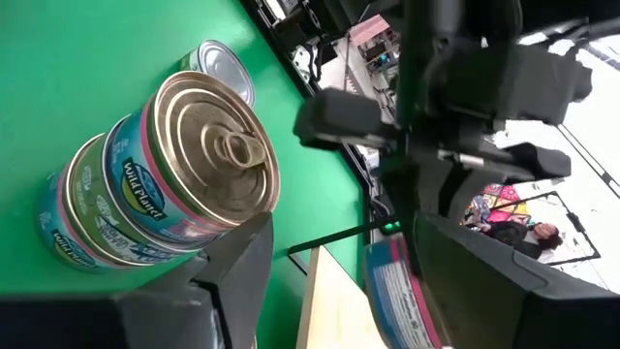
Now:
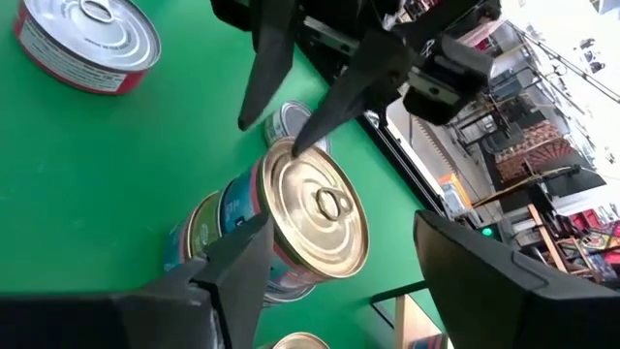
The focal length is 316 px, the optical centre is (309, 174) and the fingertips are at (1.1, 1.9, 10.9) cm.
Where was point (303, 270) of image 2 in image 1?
[206, 220]
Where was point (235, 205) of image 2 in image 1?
[124, 144]
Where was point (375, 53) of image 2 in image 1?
out of view
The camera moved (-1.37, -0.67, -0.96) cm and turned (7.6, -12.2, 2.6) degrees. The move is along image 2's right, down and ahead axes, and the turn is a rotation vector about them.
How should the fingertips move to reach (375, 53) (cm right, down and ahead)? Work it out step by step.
In image 1: out of view, so can't triangulate
Depth by eye ≈ 16.8 cm
Right of the camera = (x − centre x) × depth / focal length = (375 − 309) × 16.8 / 316 = 3.5 cm
Down from the camera = (y − centre y) × depth / focal length = (53 − 174) × 16.8 / 316 = -6.4 cm
Offset = (right, down, depth) − fingertips = (3.5, -6.4, 16.8) − (1.1, 1.9, 10.9) = (2.4, -8.3, 5.9) cm
Would the fingertips close on that exact spot? no
